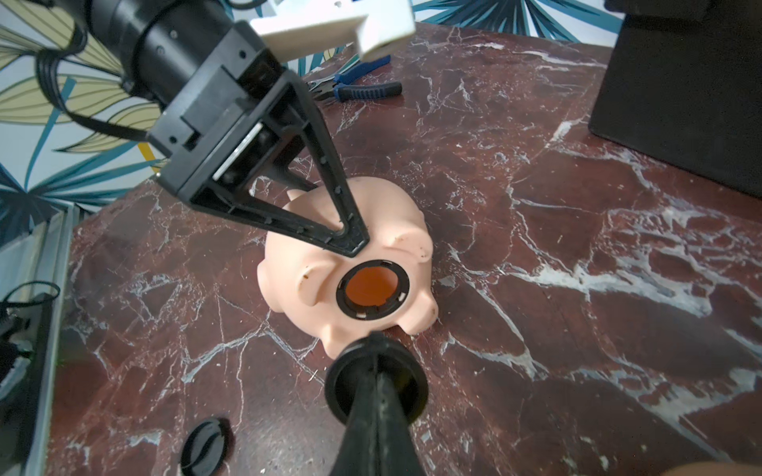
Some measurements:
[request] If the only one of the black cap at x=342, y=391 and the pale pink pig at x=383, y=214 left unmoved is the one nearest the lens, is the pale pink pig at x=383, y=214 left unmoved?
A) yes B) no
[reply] B
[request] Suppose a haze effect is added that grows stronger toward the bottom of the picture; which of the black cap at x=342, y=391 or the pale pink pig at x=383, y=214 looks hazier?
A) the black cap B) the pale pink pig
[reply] A
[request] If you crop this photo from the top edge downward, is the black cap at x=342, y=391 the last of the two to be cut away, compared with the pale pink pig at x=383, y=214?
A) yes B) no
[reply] A
